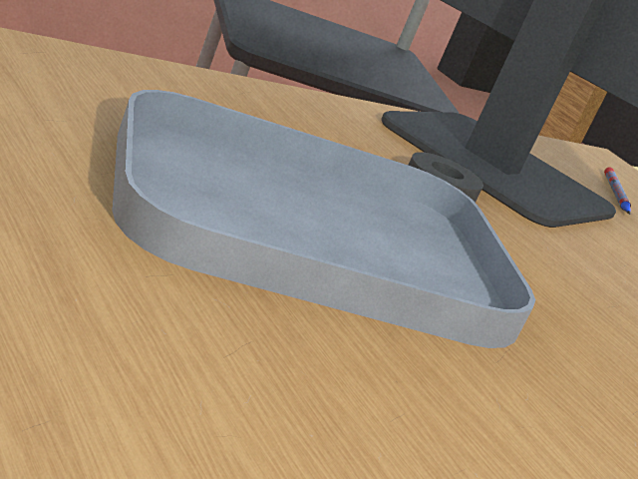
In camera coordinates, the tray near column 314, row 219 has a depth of 0.782 m.
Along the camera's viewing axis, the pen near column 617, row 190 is 1.164 m out.
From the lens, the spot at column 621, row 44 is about 0.993 m away.
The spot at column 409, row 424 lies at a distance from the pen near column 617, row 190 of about 0.663 m.
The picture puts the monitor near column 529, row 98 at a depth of 1.028 m.
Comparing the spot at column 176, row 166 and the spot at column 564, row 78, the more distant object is the spot at column 564, row 78.
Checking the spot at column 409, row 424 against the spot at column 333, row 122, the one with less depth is the spot at column 409, row 424.
